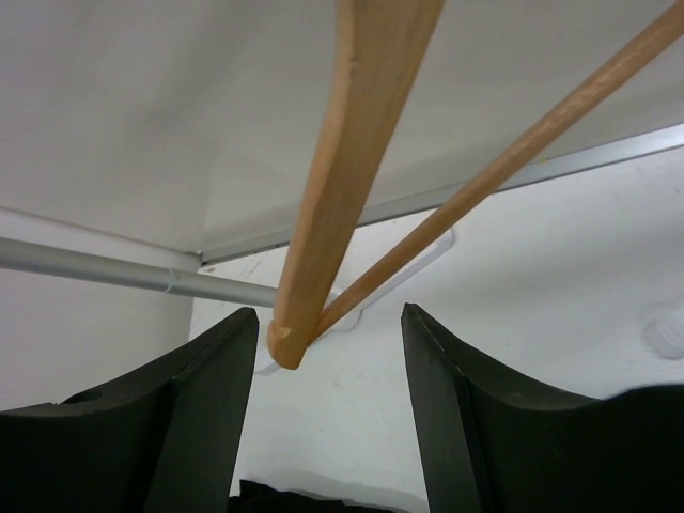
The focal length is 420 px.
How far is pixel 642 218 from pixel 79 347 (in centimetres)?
87.2

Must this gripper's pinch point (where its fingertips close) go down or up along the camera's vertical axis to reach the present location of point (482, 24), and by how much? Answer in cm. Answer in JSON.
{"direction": "up", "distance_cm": 17.2}

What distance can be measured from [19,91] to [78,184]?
225 millimetres

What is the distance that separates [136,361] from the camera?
84.0 cm

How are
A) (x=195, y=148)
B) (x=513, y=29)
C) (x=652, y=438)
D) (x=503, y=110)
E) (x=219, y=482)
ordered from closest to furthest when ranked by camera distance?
(x=652, y=438) → (x=219, y=482) → (x=513, y=29) → (x=503, y=110) → (x=195, y=148)

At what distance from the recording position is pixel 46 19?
297mm

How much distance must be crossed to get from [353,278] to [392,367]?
0.132 meters

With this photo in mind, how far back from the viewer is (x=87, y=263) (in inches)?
12.90

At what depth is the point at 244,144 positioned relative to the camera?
44.9 cm

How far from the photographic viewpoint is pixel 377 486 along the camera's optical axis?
1.571 ft

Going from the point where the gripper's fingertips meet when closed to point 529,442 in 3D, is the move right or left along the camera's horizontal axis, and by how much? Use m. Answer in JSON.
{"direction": "right", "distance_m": 0.027}

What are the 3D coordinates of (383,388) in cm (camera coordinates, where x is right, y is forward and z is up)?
(4.7, 50.4, -15.4)

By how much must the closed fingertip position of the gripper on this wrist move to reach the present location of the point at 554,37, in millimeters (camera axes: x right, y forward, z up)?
(145, 129, 167)

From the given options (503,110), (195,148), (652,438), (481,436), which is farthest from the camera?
(195,148)

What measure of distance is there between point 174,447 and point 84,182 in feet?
2.014

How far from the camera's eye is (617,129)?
37.3cm

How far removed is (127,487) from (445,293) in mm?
438

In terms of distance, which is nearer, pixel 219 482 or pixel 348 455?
pixel 219 482

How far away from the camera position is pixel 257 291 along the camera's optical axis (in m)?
0.455

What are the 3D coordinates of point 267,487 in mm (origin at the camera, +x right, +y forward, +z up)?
(-108, 594, -323)

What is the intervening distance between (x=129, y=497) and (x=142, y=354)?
88.3 centimetres

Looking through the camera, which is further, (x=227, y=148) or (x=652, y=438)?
(x=227, y=148)

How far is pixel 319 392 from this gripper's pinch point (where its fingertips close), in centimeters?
45.5

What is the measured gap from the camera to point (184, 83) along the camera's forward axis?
356 mm

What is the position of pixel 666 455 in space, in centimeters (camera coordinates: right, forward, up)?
(2.5, 3.2, -1.5)

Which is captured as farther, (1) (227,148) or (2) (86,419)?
(1) (227,148)

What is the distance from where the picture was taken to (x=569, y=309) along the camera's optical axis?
0.386 m
